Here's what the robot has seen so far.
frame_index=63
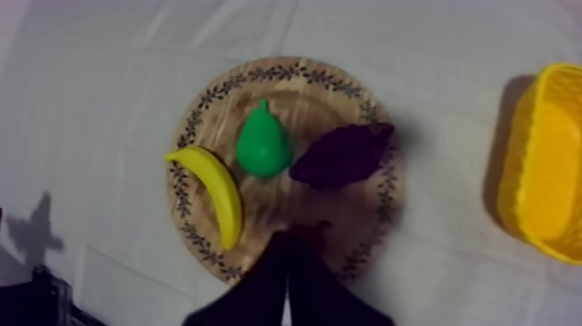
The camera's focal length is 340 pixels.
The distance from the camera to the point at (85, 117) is 0.49 m.
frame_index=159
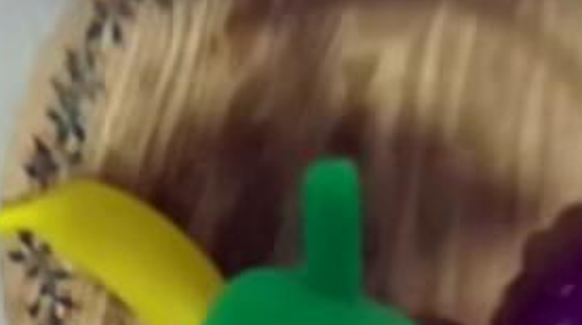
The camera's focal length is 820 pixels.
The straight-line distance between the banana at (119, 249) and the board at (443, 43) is 0.14 m.
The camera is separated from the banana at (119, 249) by 0.29 m.
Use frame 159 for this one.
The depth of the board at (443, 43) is 0.30 m.
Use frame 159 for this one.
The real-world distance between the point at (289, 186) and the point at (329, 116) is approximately 0.03 m.
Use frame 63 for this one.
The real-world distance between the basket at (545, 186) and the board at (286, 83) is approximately 0.38 m.
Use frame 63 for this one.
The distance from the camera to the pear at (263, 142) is 0.38 m.
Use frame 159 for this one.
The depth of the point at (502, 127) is 0.30 m.
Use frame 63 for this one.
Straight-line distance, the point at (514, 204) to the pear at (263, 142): 0.28 m.
